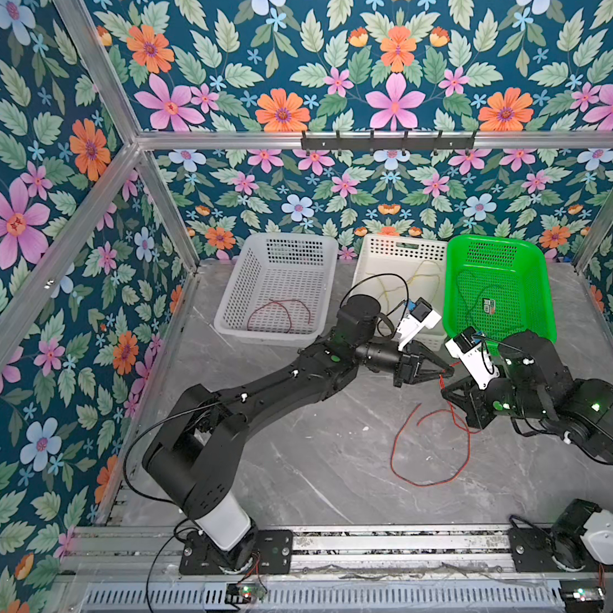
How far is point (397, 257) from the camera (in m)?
1.208
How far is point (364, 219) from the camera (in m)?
1.145
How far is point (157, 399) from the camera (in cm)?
95.9
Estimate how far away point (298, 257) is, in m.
1.182
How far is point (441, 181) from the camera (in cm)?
105.4
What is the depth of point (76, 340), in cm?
79.5
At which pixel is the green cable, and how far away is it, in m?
(468, 308), 1.105 m
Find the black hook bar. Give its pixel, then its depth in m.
(338, 143), 0.934 m
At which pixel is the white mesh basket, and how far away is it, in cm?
(281, 286), 115.6 cm
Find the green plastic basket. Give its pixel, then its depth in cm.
(500, 287), 115.8 cm
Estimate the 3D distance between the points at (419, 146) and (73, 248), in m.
0.730
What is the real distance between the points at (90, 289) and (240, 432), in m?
0.600
